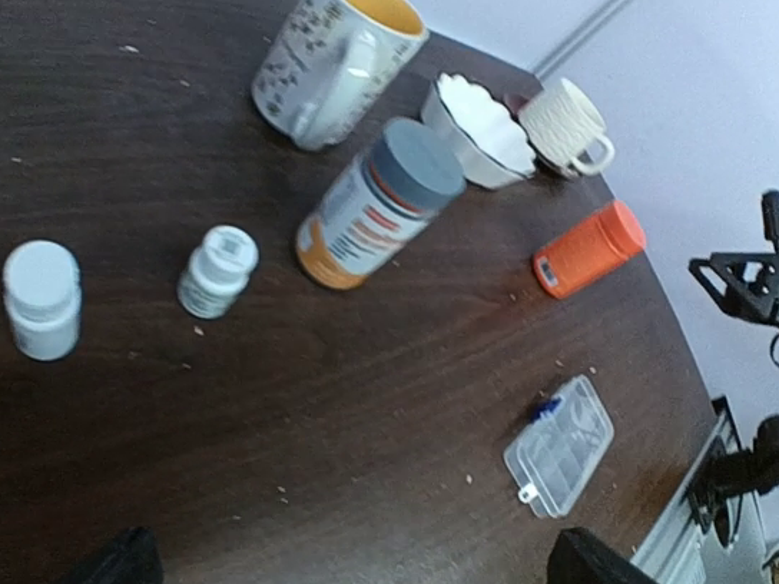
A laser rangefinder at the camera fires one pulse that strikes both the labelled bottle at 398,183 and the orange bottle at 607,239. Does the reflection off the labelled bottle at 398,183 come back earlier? Yes.
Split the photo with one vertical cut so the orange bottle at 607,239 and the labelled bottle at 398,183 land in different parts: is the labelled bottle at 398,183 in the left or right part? Left.
